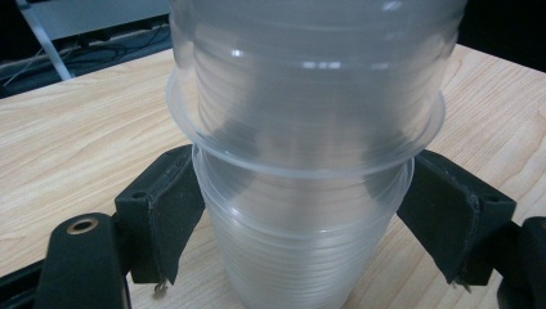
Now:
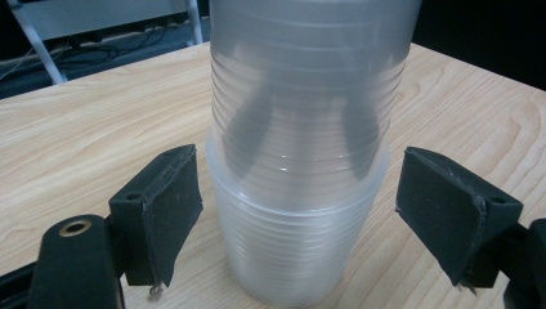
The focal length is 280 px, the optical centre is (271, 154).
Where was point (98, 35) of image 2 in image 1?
[106, 34]
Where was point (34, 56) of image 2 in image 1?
[44, 55]
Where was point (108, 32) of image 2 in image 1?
[116, 31]
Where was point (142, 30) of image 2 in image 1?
[149, 27]
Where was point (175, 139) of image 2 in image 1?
[175, 140]
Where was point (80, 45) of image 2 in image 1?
[89, 44]
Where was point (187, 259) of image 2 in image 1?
[184, 271]
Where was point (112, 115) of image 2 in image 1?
[110, 114]
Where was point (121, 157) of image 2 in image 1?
[118, 159]
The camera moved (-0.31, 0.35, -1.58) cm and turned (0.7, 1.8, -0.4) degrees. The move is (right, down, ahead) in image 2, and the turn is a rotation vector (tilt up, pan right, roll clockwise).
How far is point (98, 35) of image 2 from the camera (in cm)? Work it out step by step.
Match in image 1: (106, 34)
Lens distortion: small
With the camera's turn undone = (106, 34) rotated by (-0.7, -1.8, 0.4) degrees = (96, 35)
Parallax in x = 96 - 98 = -2 px, too small to triangulate
Estimated depth: about 173.2 cm
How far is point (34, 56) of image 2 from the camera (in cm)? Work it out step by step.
Match in image 1: (44, 55)
Lens distortion: small
With the camera's turn undone = (44, 55) rotated by (-0.7, -1.8, 0.4) degrees = (31, 55)
Parallax in x = 31 - 34 = -3 px, too small to triangulate
Estimated depth: about 159.4 cm
